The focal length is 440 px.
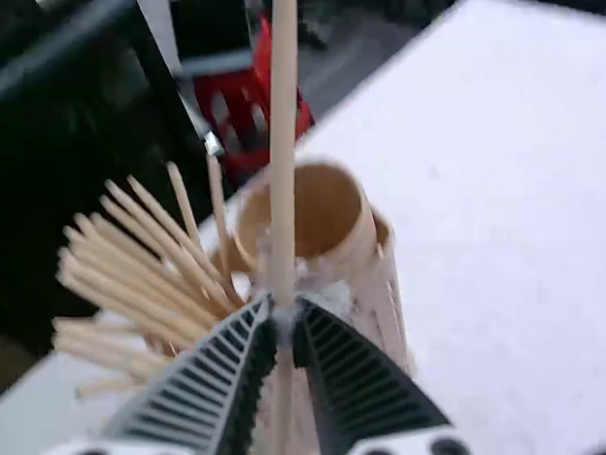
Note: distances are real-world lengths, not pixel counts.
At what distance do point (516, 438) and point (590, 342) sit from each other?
0.306 feet

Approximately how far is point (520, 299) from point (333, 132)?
296 mm

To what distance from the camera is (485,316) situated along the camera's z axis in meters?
0.364

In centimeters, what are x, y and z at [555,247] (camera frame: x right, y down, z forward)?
(21.8, 1.7, 38.1)

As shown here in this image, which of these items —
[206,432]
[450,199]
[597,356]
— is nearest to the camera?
[206,432]

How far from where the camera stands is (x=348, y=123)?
55.2 centimetres

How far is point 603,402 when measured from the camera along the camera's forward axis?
0.990 feet

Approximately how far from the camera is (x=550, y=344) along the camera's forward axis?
336 millimetres

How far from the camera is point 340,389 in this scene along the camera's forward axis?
0.094 meters

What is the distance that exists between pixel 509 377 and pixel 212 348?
303mm

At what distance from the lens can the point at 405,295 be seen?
39.8cm

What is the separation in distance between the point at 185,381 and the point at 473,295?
0.335m

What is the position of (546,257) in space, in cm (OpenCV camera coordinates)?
(20.9, 2.5, 37.8)

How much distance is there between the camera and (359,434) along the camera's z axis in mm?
83

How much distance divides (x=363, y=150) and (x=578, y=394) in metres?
0.318

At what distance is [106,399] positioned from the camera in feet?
1.401

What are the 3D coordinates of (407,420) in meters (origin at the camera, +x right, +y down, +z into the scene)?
(0.020, 0.037, 0.084)

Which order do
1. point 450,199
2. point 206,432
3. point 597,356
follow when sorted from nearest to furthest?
point 206,432 → point 597,356 → point 450,199

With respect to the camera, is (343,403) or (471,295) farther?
(471,295)

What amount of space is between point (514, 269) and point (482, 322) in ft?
0.188

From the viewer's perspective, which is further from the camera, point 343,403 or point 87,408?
point 87,408

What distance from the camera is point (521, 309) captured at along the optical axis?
35.8 centimetres
